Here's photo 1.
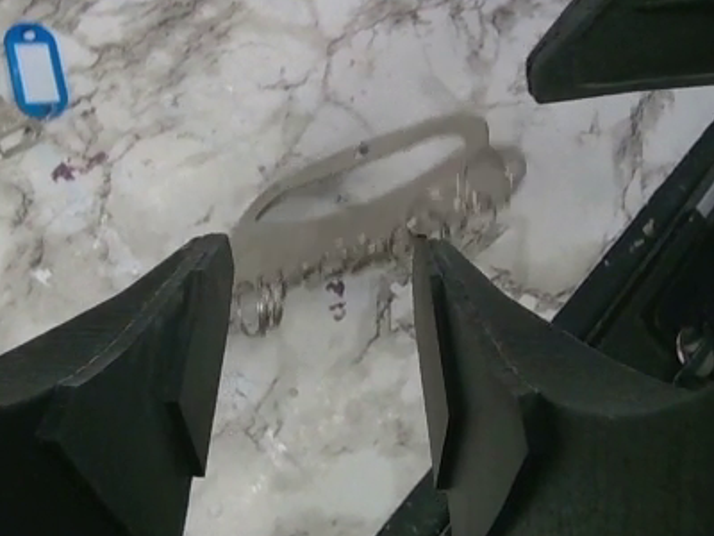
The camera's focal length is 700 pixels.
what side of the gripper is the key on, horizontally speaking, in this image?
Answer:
left
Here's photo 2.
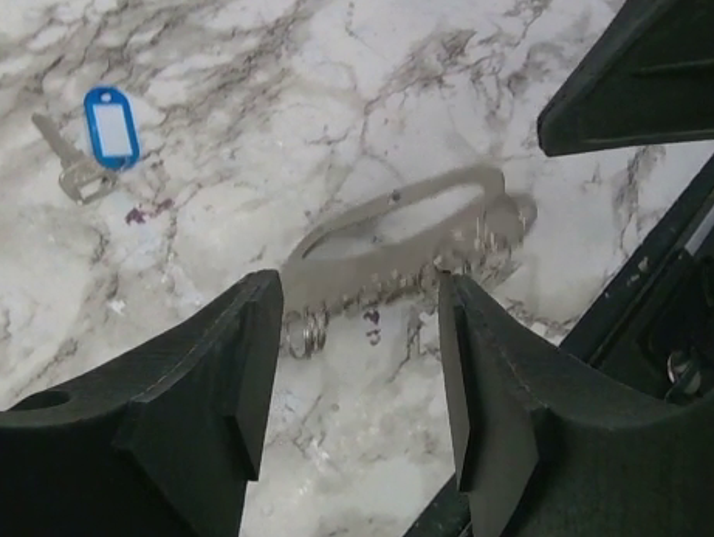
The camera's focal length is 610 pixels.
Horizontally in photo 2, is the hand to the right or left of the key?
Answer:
right
